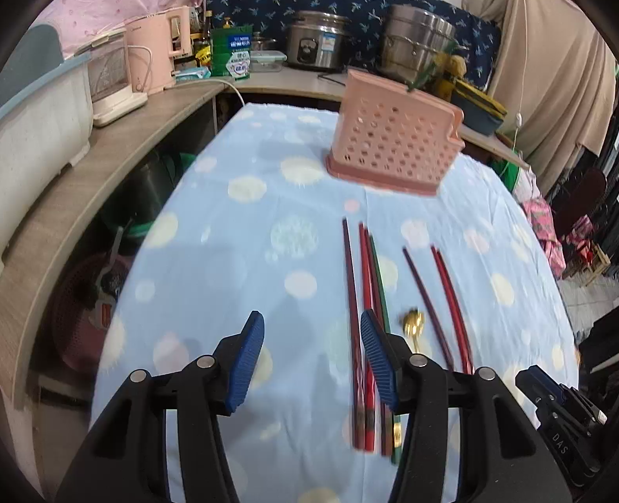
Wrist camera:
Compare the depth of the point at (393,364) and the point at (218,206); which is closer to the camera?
the point at (393,364)
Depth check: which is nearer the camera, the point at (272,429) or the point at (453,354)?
the point at (272,429)
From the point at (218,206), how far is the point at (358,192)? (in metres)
0.181 metres
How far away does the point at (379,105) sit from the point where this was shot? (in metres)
0.241 metres
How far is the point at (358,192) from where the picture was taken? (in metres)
0.313 metres
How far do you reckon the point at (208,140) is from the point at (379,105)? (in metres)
0.586 metres
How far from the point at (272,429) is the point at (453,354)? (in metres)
0.182 metres
